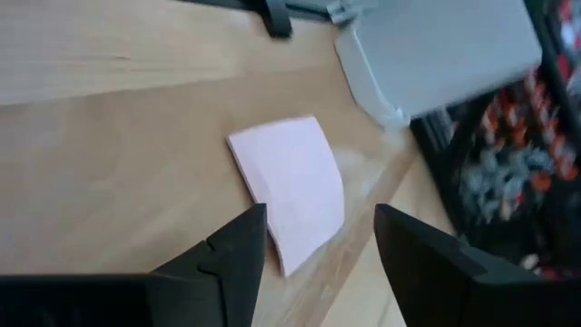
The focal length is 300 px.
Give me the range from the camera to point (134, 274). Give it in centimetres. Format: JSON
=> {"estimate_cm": 3.6}
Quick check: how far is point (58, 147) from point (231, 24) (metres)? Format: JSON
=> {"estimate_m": 0.109}
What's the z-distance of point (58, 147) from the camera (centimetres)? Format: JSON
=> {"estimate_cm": 8.3}
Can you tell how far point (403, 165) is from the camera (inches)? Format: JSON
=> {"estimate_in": 12.1}
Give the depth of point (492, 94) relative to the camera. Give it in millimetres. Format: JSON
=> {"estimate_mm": 353}
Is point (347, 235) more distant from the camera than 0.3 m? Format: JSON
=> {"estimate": false}
